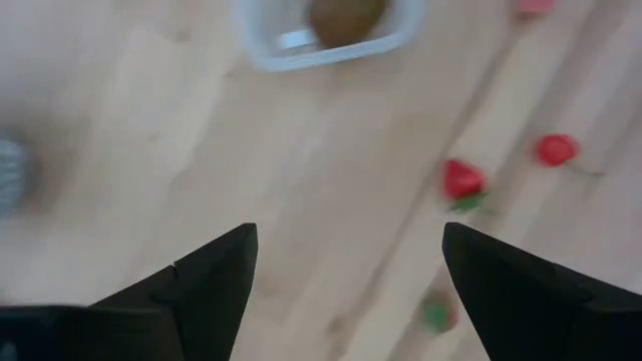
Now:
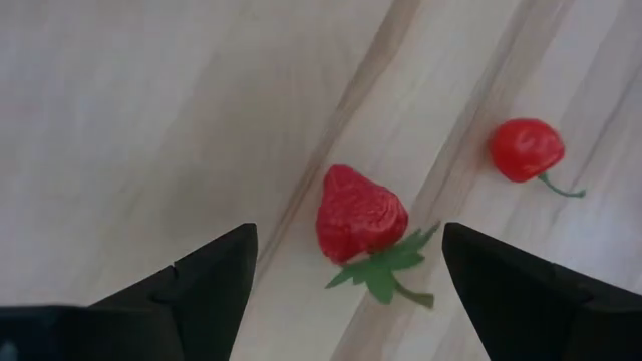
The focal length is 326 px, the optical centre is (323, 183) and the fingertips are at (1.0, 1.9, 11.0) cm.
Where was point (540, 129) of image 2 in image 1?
[560, 140]
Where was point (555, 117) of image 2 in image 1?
[580, 132]
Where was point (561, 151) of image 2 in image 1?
[573, 152]
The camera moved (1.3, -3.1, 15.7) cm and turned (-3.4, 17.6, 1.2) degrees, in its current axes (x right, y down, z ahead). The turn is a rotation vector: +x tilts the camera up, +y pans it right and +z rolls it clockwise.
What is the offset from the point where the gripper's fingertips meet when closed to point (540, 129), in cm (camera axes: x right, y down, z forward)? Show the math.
Match in image 1: (560, 140)
Lens distortion: small
Without the rotation = (560, 140) rotated by (3.4, -17.6, -1.2) degrees = (432, 125)
Shift in x = 432 - 540 = -108 px
Pixels from centre = 432 - 323 = 109 px
Depth = (focal length * move right - pixels from centre * move ahead) / shift = (326 * 1.3 - 109 * 15.7) / (-108) = (423.8 - 1711.3) / (-108) = -1287.5 / (-108) = 11.9 cm
Right of the camera = (x - centre x) * depth / focal length = (540 - 323) * 11.9 / 326 = 7.9 cm
Down from the camera = (y - centre y) * depth / focal length = (129 - 183) * 11.9 / 326 = -2.0 cm
Offset = (right, down, depth) - fingertips = (7.9, -2.0, 11.9) - (1.0, 1.9, 11.0) = (6.9, -3.9, 0.9) cm
Between the fingers? no
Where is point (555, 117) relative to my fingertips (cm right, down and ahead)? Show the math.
Match in image 1: (580, 132)
Lens distortion: small
Without the rotation = (580, 132) rotated by (3.4, -17.6, -1.2) degrees = (446, 118)
Shift in x = 446 - 555 = -109 px
Pixels from centre = 446 - 323 = 123 px
Depth = (focal length * move right - pixels from centre * move ahead) / shift = (326 * 1.3 - 123 * 15.7) / (-109) = (423.8 - 1931.1) / (-109) = -1507.3 / (-109) = 13.8 cm
Right of the camera = (x - centre x) * depth / focal length = (555 - 323) * 13.8 / 326 = 9.8 cm
Down from the camera = (y - centre y) * depth / focal length = (117 - 183) * 13.8 / 326 = -2.8 cm
Offset = (right, down, depth) - fingertips = (9.8, -2.8, 13.8) - (1.0, 1.9, 11.0) = (8.8, -4.7, 2.8) cm
Between the fingers? no
